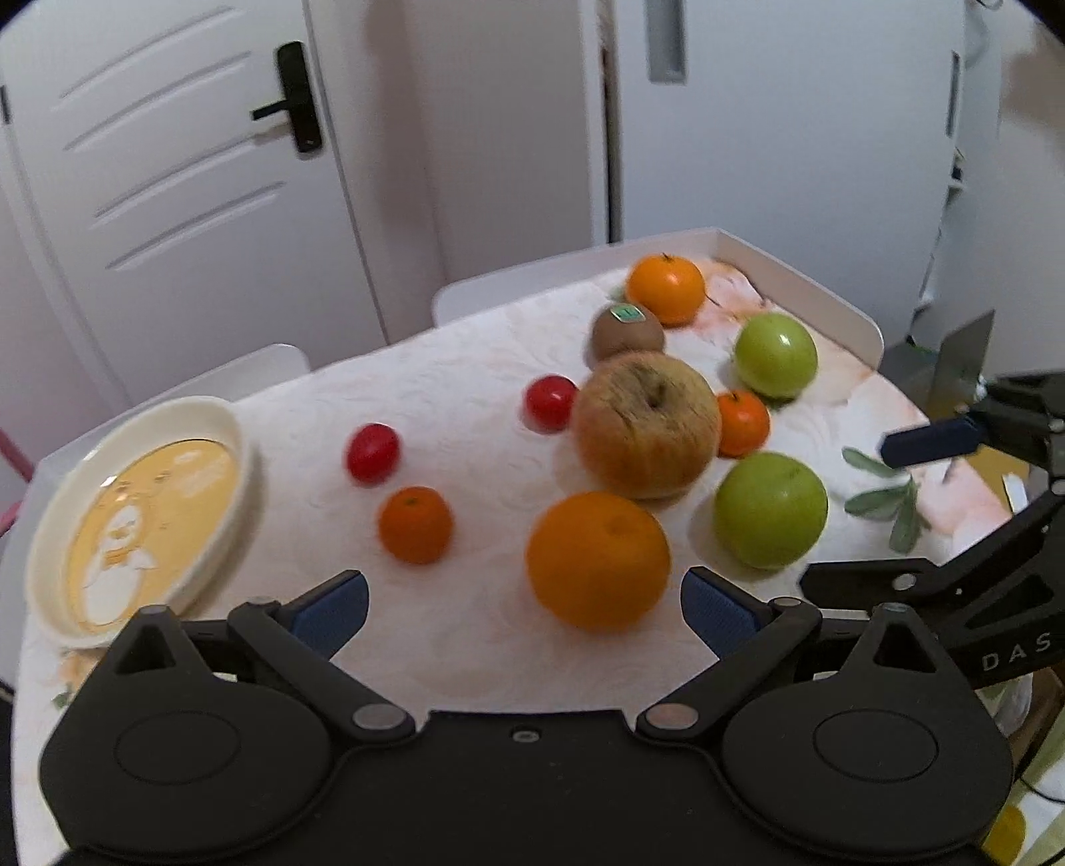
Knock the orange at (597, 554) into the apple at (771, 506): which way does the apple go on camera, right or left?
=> right
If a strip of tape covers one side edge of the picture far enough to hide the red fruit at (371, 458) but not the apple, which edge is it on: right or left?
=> left
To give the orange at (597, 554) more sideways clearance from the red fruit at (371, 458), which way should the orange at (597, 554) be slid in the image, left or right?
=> right
